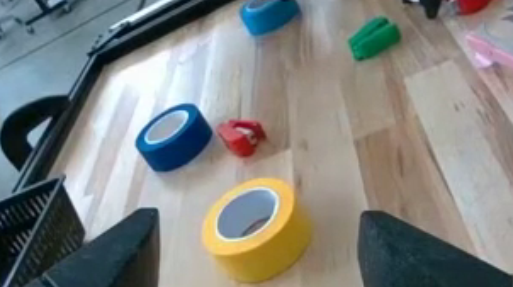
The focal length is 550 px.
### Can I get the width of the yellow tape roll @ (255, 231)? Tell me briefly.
Probably around 0.055 metres.

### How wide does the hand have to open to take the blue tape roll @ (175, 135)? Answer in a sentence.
It's about 0.058 metres across.

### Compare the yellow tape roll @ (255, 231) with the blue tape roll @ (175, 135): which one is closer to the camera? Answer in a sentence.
The yellow tape roll is in front.

